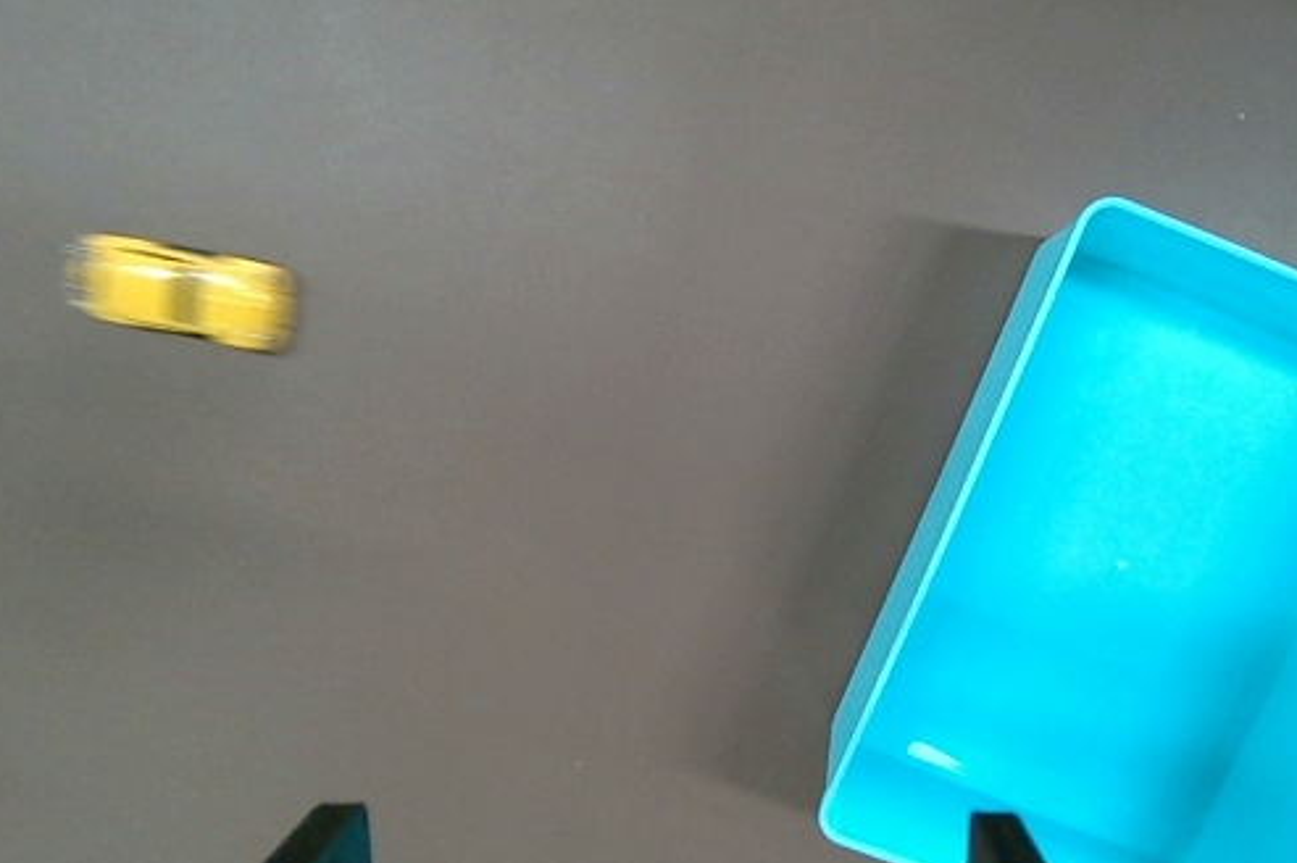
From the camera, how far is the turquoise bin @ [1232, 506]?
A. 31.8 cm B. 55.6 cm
B
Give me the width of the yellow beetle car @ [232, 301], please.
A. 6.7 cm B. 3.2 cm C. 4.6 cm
C
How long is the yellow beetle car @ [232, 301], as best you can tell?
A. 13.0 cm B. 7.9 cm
A
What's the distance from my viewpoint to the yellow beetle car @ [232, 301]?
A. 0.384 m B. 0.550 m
B
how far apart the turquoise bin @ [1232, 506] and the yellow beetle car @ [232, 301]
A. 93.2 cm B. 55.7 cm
B
